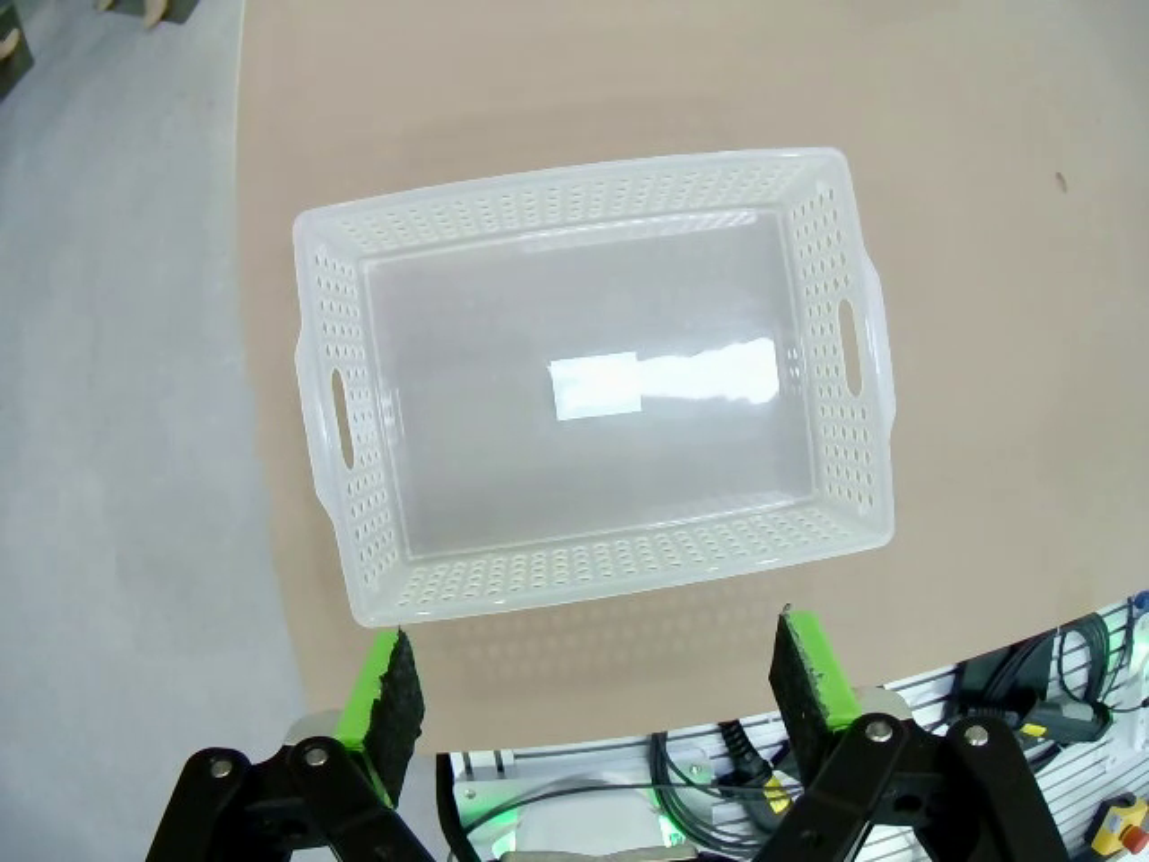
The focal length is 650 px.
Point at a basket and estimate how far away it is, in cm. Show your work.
Pixel: (577, 184)
Edge pixels: (565, 170), (628, 593)
Apparent size = sqrt((628 - 565)**2 + (593 - 170)**2) = 428 px
Physical size ~ 21.3 cm
Distance = focal length * physical size / apparent size = 650 * 21.3 / 428 = 32.3 cm
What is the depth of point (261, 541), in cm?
116.8
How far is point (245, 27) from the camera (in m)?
0.354
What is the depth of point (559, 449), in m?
0.385
